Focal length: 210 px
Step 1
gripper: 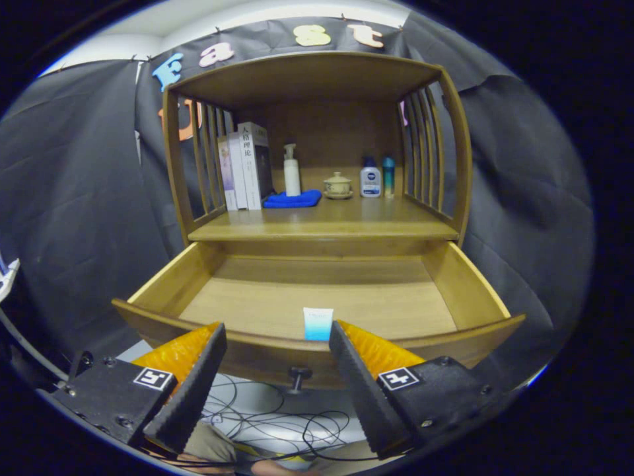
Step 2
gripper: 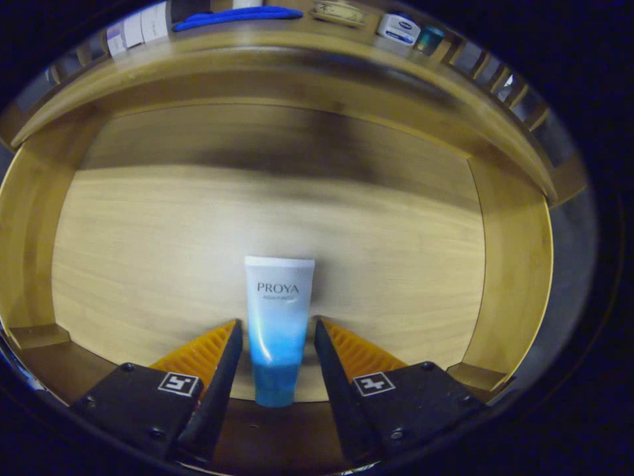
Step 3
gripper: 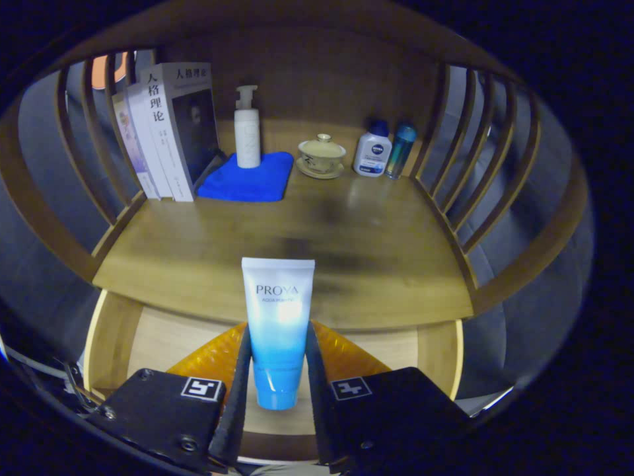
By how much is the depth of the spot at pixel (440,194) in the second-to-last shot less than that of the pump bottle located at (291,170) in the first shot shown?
16.2 in.

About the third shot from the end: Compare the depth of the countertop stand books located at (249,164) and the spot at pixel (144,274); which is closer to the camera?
The countertop stand books located at (249,164).

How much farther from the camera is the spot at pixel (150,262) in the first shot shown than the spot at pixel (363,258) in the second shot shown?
31.7 in.

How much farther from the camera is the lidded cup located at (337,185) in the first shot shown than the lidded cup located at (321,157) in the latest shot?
10.1 in.

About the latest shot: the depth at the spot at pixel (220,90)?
Approx. 10.1 in.

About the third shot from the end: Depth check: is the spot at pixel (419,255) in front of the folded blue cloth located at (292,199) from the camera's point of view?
Yes.

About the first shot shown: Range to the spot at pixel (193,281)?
Approx. 13.6 in.

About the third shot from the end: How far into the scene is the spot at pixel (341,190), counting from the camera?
Approx. 23.0 in.

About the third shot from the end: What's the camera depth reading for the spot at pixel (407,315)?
Approx. 12.1 in.

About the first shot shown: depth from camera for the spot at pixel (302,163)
Approx. 24.8 in.

